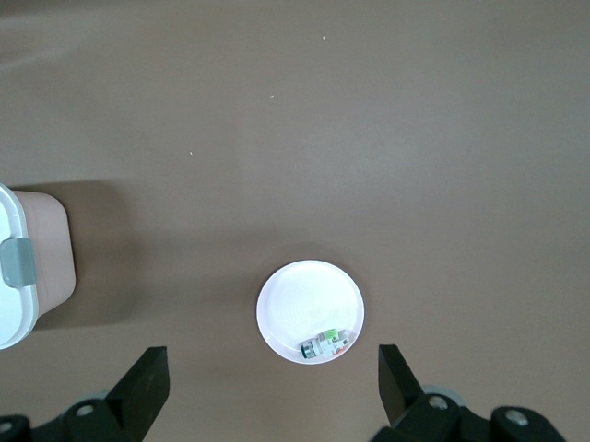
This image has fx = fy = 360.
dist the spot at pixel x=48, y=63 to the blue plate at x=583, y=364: not visible
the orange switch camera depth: orange switch not visible
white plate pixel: x=300, y=304
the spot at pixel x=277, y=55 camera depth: 588 mm
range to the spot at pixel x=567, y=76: 583 mm
